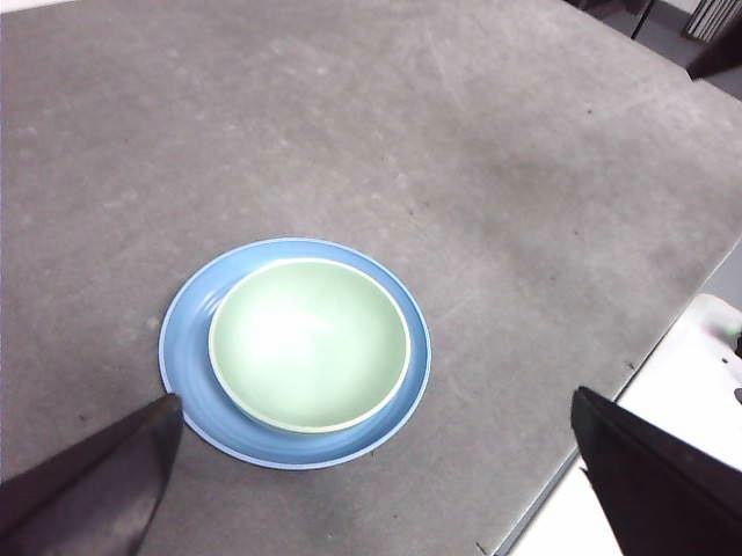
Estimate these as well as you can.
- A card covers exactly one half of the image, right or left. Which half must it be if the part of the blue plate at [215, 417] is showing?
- Right.
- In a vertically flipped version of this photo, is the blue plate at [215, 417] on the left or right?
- Left.
